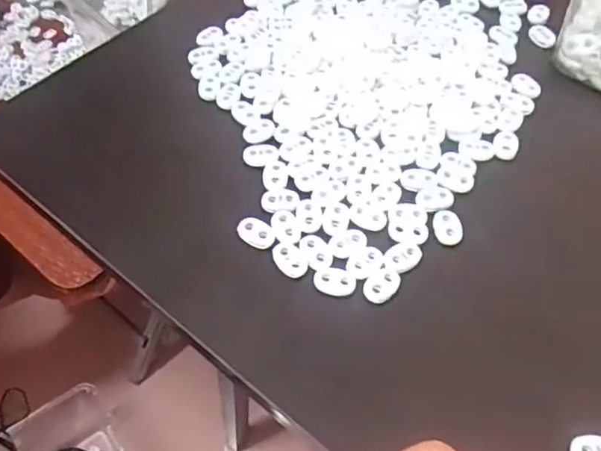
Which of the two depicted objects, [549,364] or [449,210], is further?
[449,210]

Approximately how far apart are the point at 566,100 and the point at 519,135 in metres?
0.057

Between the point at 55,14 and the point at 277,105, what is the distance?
57.7 cm

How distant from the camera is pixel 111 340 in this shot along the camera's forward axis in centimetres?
99.8

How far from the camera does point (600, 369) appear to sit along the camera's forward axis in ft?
0.996

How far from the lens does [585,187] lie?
0.375m

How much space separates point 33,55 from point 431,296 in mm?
661

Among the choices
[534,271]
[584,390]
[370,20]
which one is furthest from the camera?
[370,20]

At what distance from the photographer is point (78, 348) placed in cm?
99.0

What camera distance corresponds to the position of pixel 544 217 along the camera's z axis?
358mm

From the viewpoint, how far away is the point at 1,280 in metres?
0.726

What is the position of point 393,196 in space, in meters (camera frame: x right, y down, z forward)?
(0.056, -0.018, 0.355)

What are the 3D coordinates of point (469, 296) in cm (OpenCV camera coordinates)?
(9.2, 3.9, 32.3)

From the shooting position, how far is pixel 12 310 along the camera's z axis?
3.710 feet

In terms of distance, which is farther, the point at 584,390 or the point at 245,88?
the point at 245,88

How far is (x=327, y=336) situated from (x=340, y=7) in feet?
0.927

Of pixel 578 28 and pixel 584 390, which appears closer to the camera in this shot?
pixel 584 390

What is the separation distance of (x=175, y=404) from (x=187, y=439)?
0.064 metres

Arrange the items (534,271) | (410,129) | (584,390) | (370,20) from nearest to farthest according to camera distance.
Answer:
(584,390) < (534,271) < (410,129) < (370,20)

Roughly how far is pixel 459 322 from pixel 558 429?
0.219 ft

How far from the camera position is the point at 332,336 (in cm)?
30.3

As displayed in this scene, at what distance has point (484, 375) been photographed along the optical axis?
0.993ft

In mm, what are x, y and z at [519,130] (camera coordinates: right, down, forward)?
(145, -63, 396)
